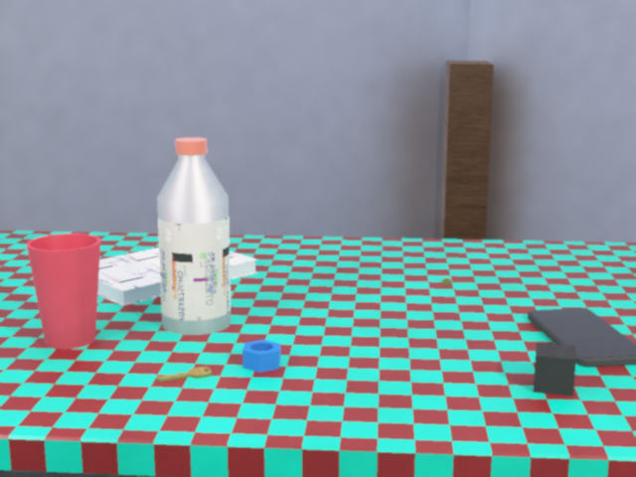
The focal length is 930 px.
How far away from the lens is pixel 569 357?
76.7 cm

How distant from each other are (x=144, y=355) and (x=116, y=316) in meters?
0.12

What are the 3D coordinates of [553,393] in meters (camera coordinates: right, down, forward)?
(0.195, 0.128, 0.774)

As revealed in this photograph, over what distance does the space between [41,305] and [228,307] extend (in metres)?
0.18

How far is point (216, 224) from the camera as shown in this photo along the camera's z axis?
35.27 inches

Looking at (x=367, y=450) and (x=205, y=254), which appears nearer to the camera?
(x=367, y=450)

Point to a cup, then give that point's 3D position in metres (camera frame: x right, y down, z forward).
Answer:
[67,287], at (-0.230, 0.045, 0.854)

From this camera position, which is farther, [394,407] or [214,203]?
[214,203]

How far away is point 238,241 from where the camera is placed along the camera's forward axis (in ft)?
4.18

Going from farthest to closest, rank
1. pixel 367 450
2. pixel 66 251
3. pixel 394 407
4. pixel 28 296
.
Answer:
pixel 28 296 > pixel 66 251 > pixel 394 407 > pixel 367 450

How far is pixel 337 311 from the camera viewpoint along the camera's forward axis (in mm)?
983

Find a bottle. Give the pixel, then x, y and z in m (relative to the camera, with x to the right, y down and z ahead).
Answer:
(194, 244), at (-0.118, 0.006, 0.890)

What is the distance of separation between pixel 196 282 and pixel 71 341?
0.13 meters

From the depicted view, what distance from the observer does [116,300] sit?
101.3cm

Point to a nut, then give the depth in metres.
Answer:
(261, 356), 0.816 metres

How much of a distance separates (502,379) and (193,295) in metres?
0.30

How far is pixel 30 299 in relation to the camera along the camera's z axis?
102.1cm

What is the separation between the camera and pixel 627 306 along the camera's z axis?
39.44 inches

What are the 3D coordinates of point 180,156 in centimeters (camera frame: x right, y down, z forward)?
(-13.2, -7.9, 89.6)

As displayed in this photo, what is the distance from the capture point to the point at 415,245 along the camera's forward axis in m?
1.25

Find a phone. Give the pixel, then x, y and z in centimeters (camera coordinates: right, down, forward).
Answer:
(585, 336), at (25.5, 9.3, 88.7)
